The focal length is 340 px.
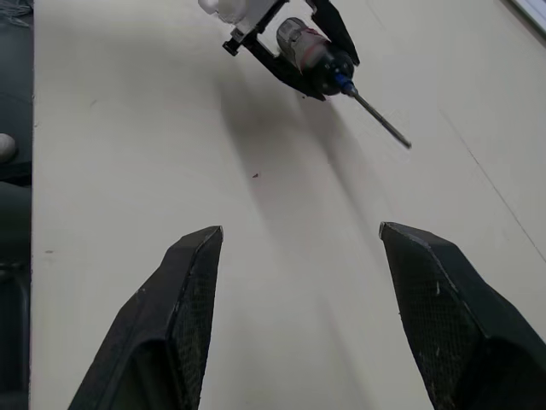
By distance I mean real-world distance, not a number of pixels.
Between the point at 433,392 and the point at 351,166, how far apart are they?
0.268 meters

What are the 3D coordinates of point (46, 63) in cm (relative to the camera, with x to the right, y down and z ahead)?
(-21.3, -13.1, 32.3)

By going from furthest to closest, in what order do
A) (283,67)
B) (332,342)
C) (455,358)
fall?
(283,67) > (332,342) > (455,358)

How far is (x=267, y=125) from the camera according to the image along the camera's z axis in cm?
33.0

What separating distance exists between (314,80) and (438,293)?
9.15 inches

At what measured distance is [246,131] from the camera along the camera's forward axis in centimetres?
32.1

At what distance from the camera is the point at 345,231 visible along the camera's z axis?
0.940 ft

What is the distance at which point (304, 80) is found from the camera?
0.288 meters

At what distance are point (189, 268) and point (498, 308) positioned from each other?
0.060 meters

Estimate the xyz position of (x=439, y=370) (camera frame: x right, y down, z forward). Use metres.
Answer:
(0.035, 0.035, 0.069)

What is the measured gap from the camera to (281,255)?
26.2cm

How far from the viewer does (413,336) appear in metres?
0.081

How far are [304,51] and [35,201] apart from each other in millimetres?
236

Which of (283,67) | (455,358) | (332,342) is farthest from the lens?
(283,67)

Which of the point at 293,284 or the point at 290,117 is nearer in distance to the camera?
the point at 293,284

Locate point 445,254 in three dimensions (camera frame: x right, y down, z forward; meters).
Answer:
(0.039, 0.012, 0.073)

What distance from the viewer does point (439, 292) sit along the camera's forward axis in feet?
0.225

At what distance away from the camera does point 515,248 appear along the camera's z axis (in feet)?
1.041

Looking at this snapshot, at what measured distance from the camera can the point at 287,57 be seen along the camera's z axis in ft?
0.957

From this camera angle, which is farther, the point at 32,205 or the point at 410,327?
the point at 32,205

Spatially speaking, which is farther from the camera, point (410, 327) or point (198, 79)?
point (198, 79)

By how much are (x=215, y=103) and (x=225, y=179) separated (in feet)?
0.287

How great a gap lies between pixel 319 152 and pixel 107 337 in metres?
0.286
